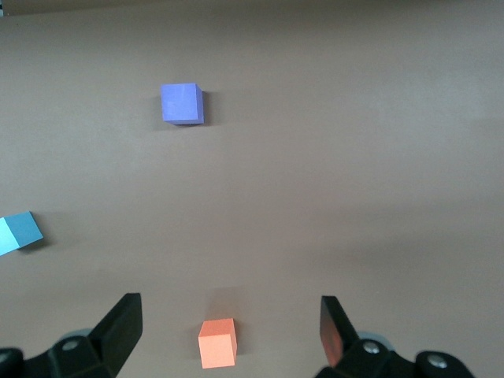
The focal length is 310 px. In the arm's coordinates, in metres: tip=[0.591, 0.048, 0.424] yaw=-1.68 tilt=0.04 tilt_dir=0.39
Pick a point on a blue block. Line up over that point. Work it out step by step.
Blue block: at (181, 98)
Going straight down, the gripper lands at: (251, 204)
Error right in the image ≈ -0.113 m
Error up in the image ≈ 0.187 m
Image right, in the arm's axes = (cos(yaw), sin(yaw)) = (cos(-1.68), sin(-1.68)) = (-0.109, -0.994)
Image up, in the arm's axes = (-sin(yaw), cos(yaw)) = (0.994, -0.109)
Move = error right * image right + error up * image up = -0.113 * (-0.109, -0.994) + 0.187 * (0.994, -0.109) = (0.198, 0.092) m
Goal = tip + move = (0.591, 0.048) + (0.198, 0.092) = (0.789, 0.140) m
Distance to move = sqrt(0.198^2 + 0.092^2) = 0.218 m
Lined up already (within 0.02 m)? 0.218 >= 0.02, so no
